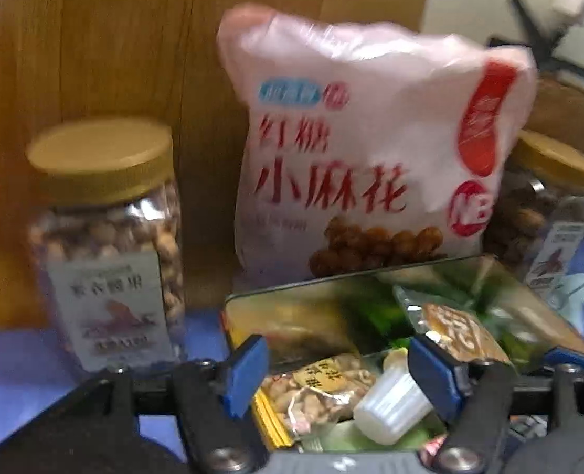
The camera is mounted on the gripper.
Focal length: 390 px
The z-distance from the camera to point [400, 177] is 24.1 cm.
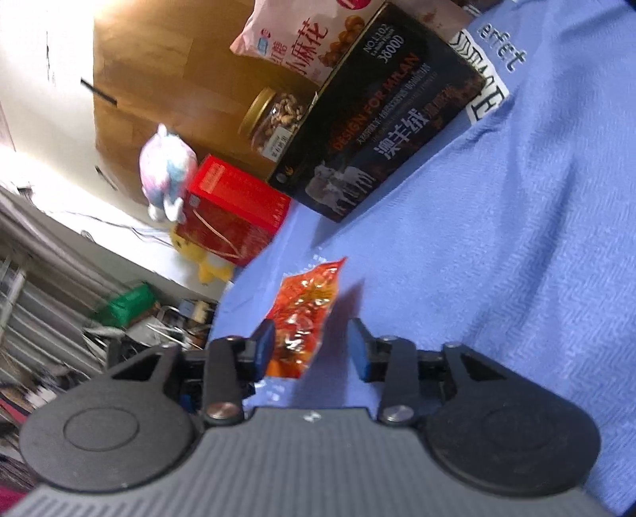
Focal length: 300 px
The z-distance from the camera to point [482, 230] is 11.7 cm.
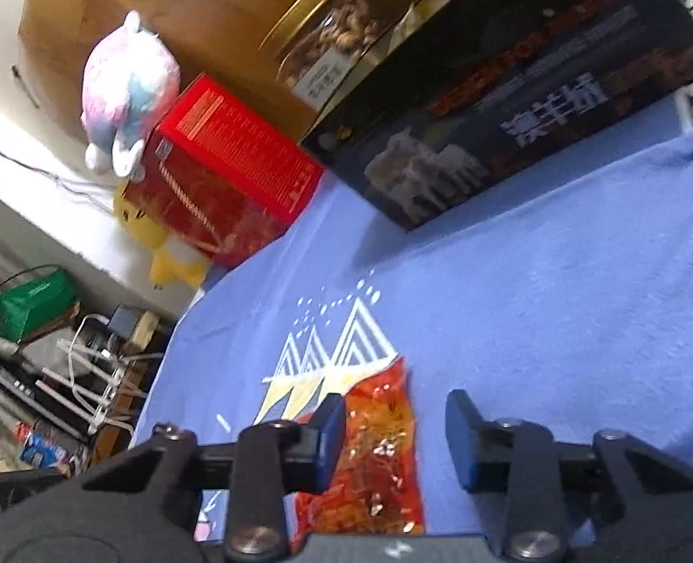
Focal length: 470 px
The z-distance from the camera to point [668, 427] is 9.1 cm.
